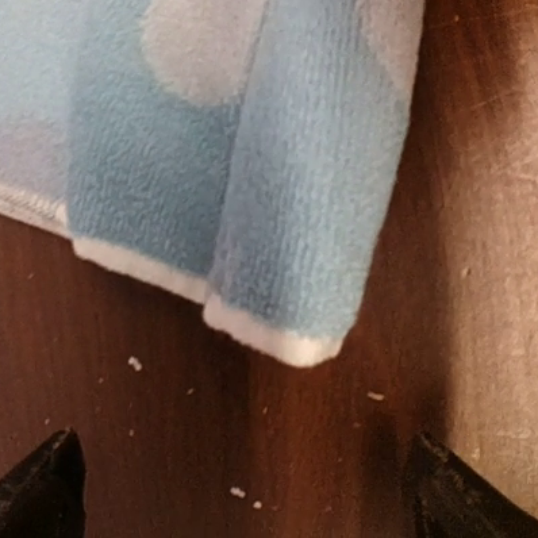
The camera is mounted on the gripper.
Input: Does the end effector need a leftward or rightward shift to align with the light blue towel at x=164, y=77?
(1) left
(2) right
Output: 1
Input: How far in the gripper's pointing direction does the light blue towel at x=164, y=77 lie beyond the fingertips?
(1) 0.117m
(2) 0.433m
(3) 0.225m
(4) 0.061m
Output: 4
